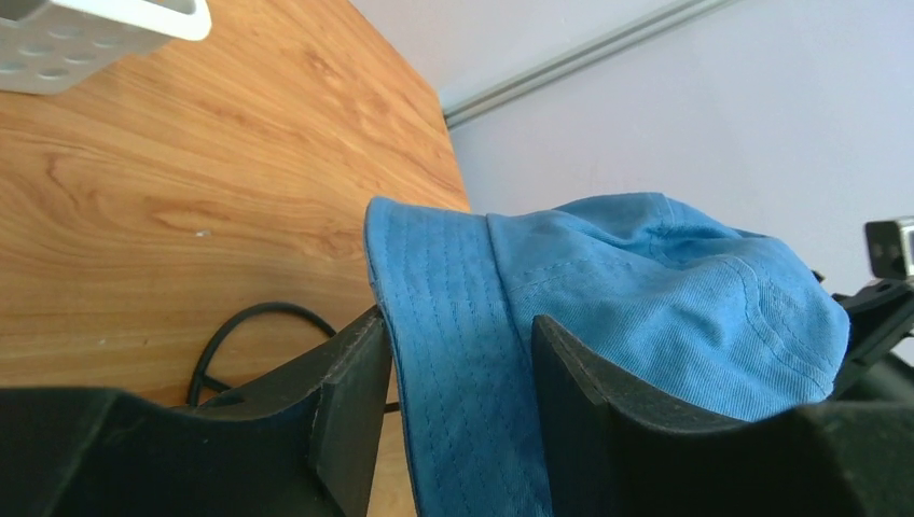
Q: If a scanner moves across this frame left to right, which of the brim or the blue hat gets scanned earlier?
A: the brim
Q: Nudge the brim a little rightward in the picture: are the blue hat and the brim then further apart or closer together?
A: closer together
Q: If the white basket located at (65,37) swapped spots with whatever lies at the centre of the frame, would the centre item head left or right?
A: left
Q: Moving the white basket located at (65,37) the least distance sideways to touch a side border, which border, left or right, would it touch?
A: left
